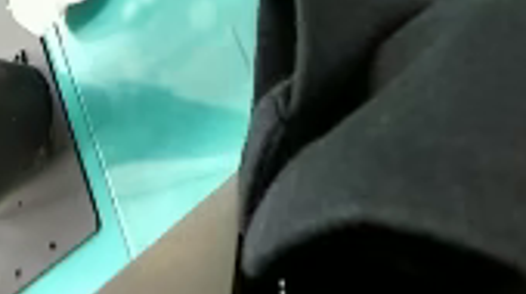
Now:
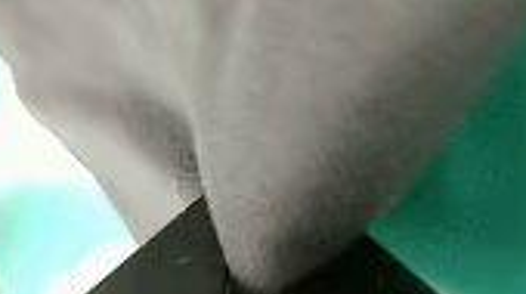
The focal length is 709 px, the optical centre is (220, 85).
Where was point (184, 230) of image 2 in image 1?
on the gripper
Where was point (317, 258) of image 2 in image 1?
on the gripper
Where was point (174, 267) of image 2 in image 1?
on the gripper
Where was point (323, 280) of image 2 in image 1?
on the gripper
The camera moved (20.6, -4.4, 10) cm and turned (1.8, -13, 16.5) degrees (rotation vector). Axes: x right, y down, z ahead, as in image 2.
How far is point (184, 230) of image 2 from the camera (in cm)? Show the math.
Same point in image 1: it moves with the camera, so can't triangulate
Estimated depth ≈ 13.0 cm
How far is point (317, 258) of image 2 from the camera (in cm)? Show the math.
Same point in image 1: it moves with the camera, so can't triangulate
Estimated depth ≈ 11.6 cm
